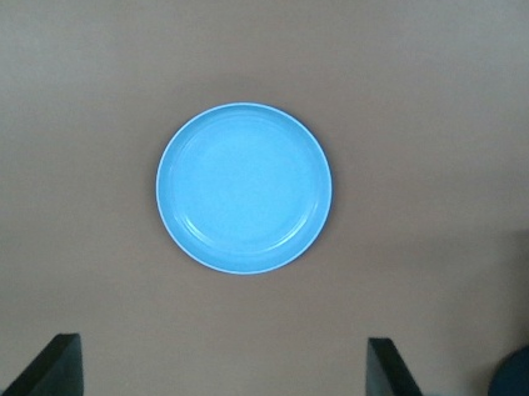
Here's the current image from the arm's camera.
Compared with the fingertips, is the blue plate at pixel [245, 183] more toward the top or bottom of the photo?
top

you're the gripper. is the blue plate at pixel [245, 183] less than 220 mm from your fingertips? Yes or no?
no

